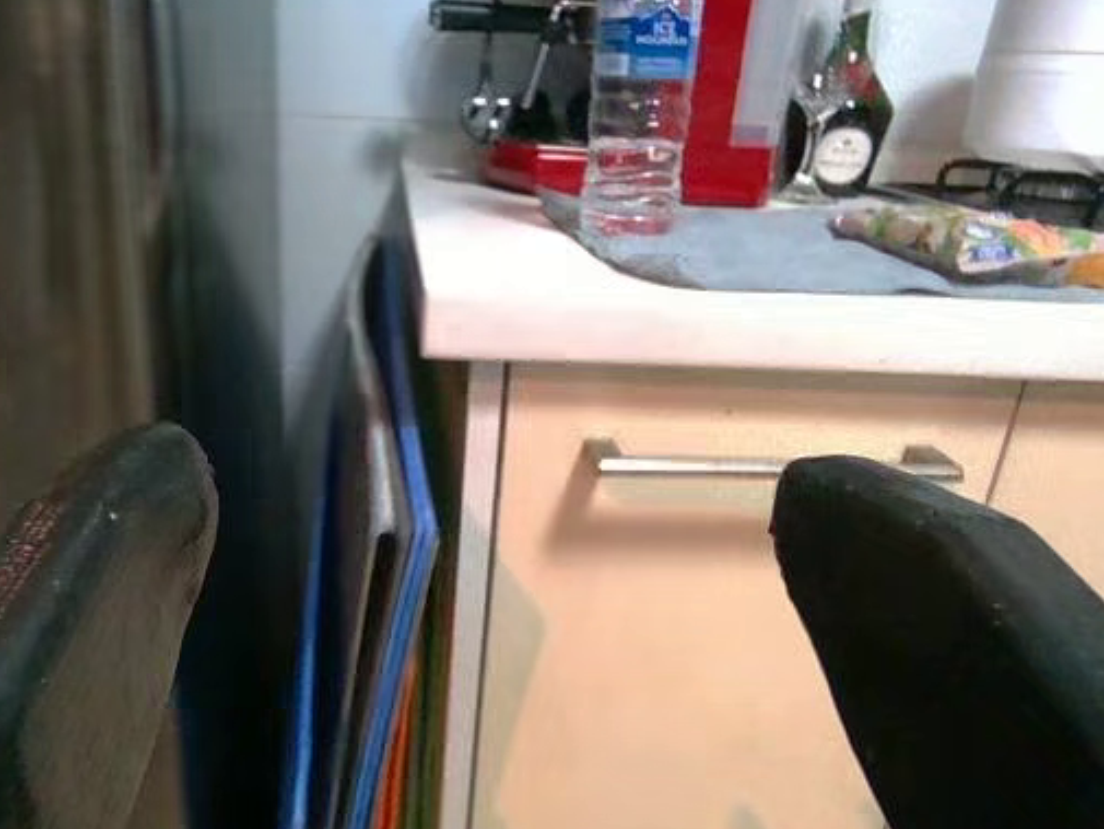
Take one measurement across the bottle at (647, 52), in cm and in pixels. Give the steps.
Real size ≈ 5.8 cm
Opposite edges: (595, 48), (695, 57)
Apparent size = √((695 - 595)² + (57 - 48)²) = 100 px
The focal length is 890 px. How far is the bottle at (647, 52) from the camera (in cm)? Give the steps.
Distance = focal length × real size / apparent size = 890 × 5.8 / 100 = 51.6 cm
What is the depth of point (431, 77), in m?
0.91
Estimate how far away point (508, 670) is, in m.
0.53
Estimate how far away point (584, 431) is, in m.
0.46
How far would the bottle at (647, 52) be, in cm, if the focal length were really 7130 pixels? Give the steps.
Distance = focal length × real size / apparent size = 7130 × 5.8 / 100 = 413.5 cm
